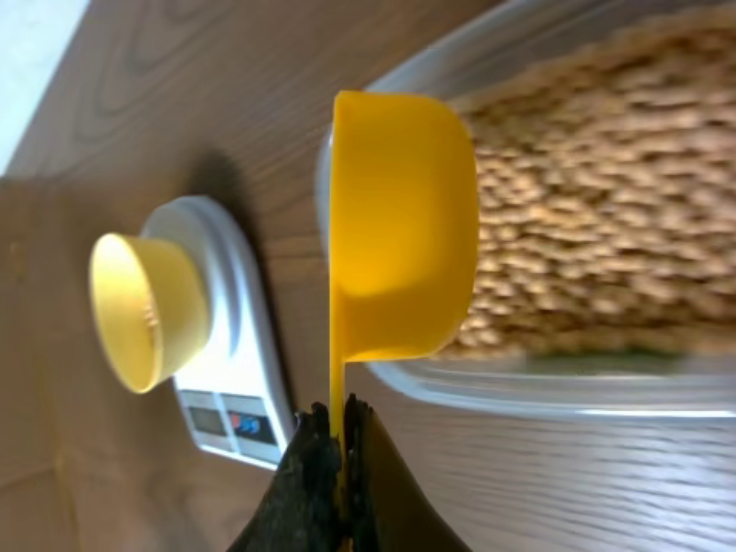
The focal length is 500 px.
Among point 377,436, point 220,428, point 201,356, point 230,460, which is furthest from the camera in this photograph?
point 230,460

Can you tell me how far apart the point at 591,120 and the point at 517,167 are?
0.082 ft

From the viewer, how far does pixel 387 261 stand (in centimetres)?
9.6

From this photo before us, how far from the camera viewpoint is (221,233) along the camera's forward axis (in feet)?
1.15

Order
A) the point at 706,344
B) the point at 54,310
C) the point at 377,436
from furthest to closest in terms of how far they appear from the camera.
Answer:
the point at 54,310 → the point at 706,344 → the point at 377,436

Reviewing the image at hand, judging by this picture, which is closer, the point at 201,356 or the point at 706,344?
the point at 706,344

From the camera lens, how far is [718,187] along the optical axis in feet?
0.46

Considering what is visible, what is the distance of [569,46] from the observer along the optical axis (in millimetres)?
151

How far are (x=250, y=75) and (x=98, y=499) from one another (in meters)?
0.79

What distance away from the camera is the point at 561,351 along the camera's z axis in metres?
0.17

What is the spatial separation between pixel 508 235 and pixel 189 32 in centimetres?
33.6

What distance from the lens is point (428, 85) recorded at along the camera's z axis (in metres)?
0.17

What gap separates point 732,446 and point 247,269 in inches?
10.91

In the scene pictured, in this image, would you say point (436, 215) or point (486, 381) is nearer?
point (436, 215)

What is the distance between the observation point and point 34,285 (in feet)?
2.92

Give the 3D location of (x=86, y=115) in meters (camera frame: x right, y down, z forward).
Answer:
(-0.338, -0.193, 0.567)

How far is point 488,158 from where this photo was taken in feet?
0.57

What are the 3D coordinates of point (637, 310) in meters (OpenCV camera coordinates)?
(0.081, 0.010, 0.158)

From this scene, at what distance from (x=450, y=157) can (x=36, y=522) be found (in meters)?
1.18

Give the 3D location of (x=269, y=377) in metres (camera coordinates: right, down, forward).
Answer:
(-0.071, 0.073, 0.350)

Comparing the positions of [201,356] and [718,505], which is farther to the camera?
[201,356]

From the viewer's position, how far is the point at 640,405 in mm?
135

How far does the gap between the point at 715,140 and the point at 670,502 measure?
0.467 feet
